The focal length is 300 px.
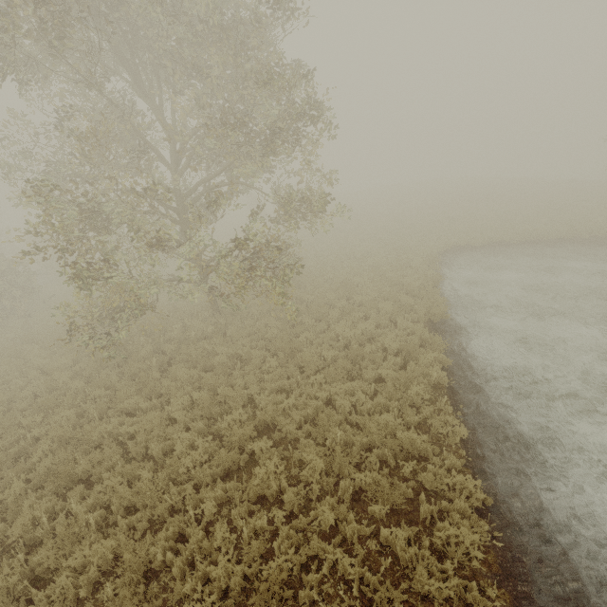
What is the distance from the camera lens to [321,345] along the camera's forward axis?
11.1 metres

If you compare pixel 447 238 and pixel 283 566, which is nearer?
pixel 283 566

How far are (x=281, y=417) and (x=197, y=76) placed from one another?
1032cm

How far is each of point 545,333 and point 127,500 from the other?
13074 mm

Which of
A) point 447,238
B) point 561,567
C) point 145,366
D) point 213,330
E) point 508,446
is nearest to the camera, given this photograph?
point 561,567

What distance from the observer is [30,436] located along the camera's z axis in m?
8.87

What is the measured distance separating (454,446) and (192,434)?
6320 mm

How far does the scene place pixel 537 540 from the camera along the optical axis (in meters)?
5.14

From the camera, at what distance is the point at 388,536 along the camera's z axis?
5.23 m

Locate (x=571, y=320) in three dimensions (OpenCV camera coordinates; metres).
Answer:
(9.59, 0.59, 10.86)

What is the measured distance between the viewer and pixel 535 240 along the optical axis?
1819 cm

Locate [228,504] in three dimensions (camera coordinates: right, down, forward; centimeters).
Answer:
(-158, 420, 635)

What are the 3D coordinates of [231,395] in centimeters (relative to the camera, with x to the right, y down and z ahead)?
(-202, 259, 858)

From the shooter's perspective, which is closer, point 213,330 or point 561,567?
point 561,567

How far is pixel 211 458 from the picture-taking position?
6781 millimetres

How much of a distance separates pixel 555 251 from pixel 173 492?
20.2 m

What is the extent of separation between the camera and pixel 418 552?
514cm

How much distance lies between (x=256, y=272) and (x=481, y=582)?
848 centimetres

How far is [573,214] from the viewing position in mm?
20172

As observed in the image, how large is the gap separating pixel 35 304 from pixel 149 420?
17.2 metres

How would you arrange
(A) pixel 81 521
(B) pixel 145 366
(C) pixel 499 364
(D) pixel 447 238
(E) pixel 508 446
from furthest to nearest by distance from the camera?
(D) pixel 447 238, (B) pixel 145 366, (C) pixel 499 364, (E) pixel 508 446, (A) pixel 81 521
